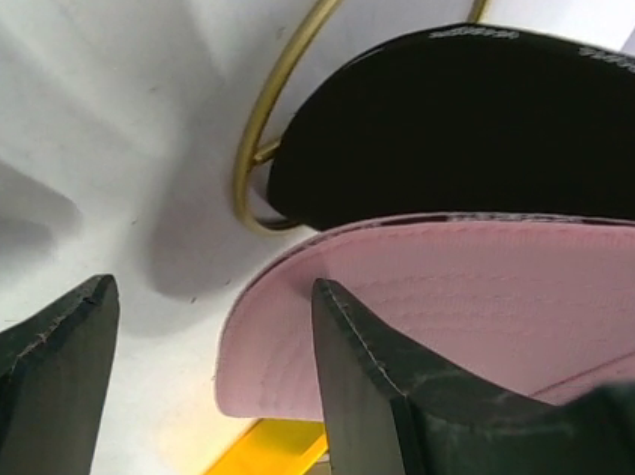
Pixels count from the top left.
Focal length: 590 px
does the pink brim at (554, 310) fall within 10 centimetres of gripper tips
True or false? true
